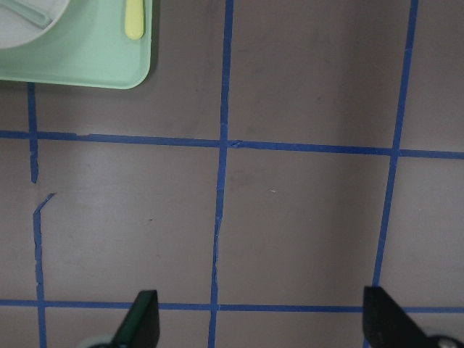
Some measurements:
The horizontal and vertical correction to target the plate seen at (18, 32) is 27 cm to the left and 20 cm up.
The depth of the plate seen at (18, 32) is 41 cm.
